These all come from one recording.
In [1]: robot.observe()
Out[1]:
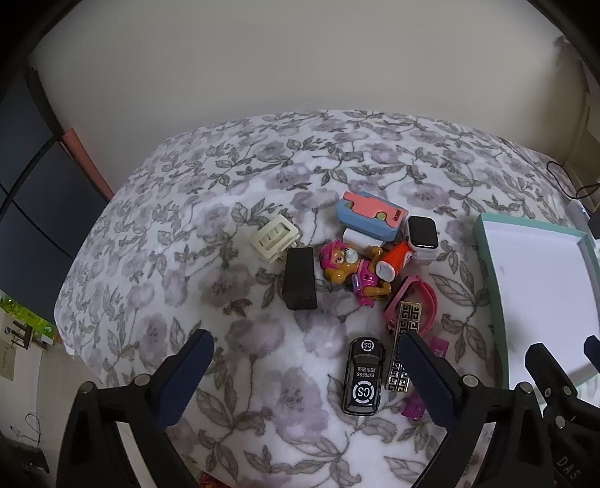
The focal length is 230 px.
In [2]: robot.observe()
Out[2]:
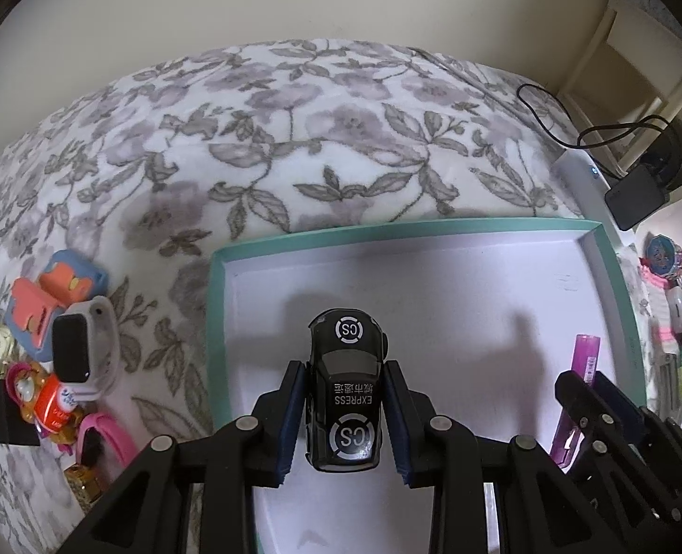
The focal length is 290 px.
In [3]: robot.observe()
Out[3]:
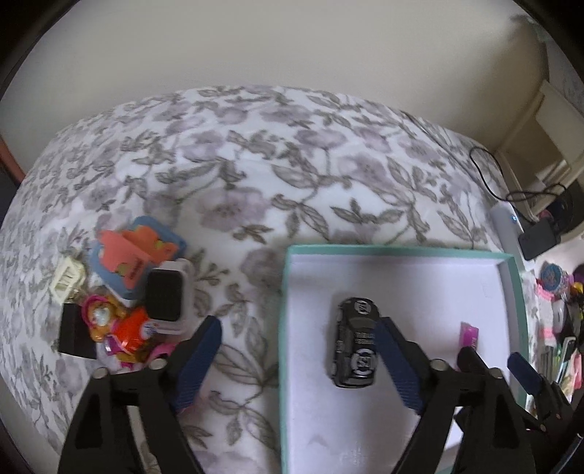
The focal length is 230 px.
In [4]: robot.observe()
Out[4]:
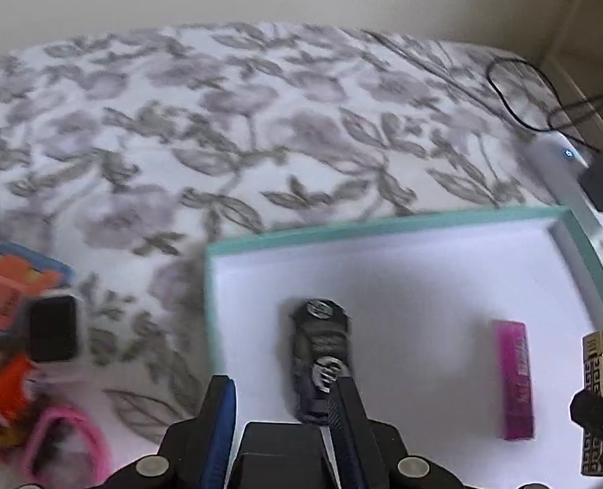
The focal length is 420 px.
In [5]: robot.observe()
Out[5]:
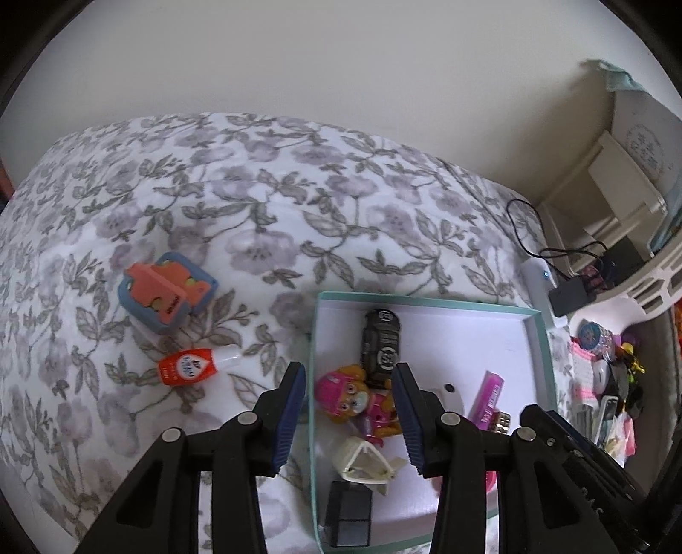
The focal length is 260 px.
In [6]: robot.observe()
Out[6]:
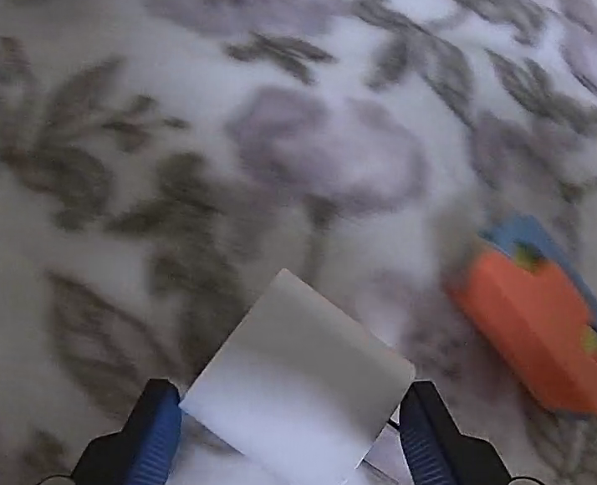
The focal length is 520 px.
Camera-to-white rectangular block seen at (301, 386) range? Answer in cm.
11.2 centimetres
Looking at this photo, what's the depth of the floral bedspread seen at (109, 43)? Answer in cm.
15.8 centimetres
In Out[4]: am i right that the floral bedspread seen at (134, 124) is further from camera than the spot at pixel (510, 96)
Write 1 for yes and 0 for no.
0
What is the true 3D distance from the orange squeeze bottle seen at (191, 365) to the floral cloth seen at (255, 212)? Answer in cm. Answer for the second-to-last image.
17.6 centimetres
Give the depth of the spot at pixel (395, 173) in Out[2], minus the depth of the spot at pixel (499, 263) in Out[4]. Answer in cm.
-9.5 centimetres
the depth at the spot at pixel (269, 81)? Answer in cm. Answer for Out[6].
16.6 centimetres
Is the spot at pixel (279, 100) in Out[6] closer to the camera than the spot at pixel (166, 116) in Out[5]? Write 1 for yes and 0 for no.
1
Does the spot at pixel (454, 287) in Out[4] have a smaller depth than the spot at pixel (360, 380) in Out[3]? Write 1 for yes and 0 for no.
0
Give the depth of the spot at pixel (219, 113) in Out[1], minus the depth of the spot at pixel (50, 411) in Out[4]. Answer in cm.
36.2 centimetres
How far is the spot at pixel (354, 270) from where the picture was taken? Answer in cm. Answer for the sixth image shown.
15.5 centimetres
